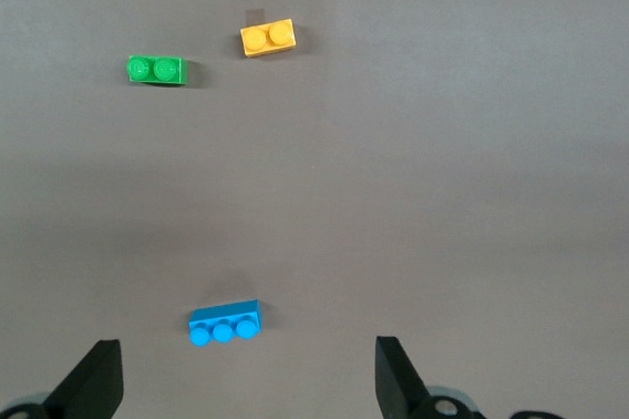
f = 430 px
(1) To grab the green brick located at [150, 70], should the gripper head left or right in the camera's view?
Solution: left
(2) Someone sharing the camera's viewpoint is told to glance toward the green brick located at [150, 70]. With 12 o'clock straight ahead, should they glance nearer 9 o'clock or 3 o'clock?
Solution: 9 o'clock
(3) If you guide a person facing the camera toward the block located at [219, 323] by clock directions, with 12 straight ahead, is it closer to 3 o'clock or 9 o'clock?
Solution: 3 o'clock
